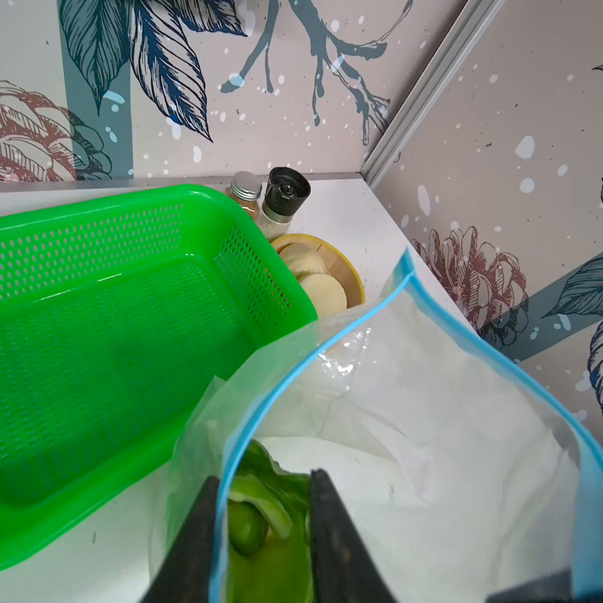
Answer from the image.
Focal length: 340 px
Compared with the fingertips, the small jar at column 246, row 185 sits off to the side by 0.9 inches left.
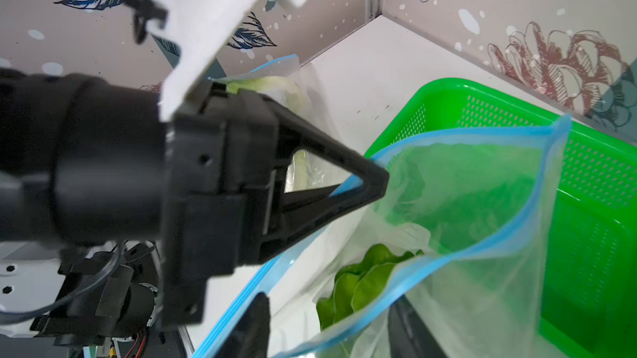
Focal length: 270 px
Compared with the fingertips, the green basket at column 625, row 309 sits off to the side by 14.1 inches right.
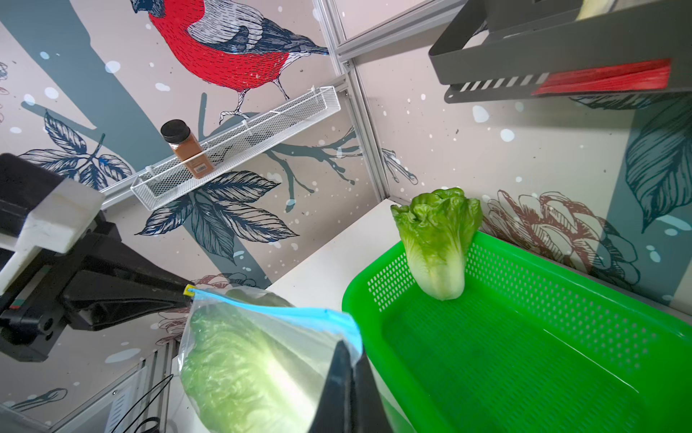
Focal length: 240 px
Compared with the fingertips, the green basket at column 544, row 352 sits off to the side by 10.8 inches right.
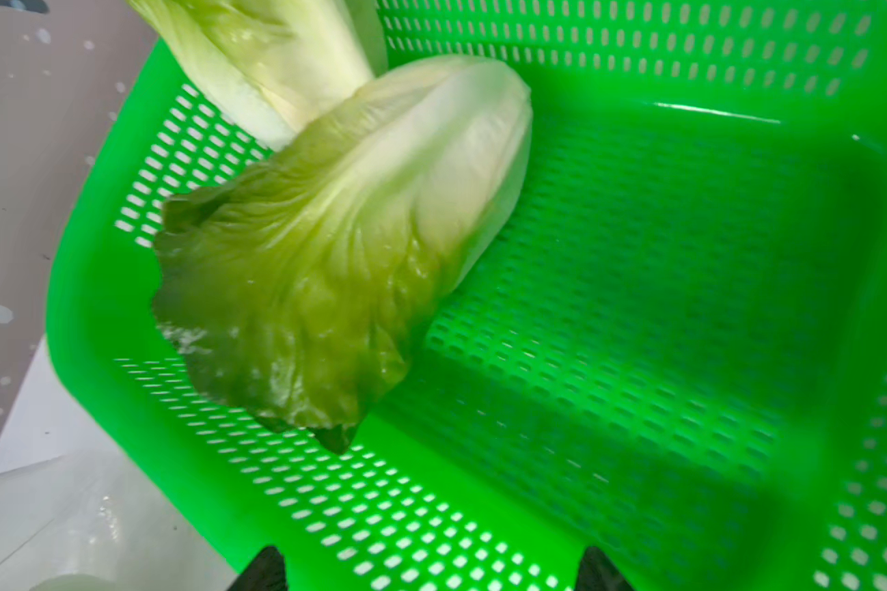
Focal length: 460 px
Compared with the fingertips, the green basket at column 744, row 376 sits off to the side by 4.9 inches right.
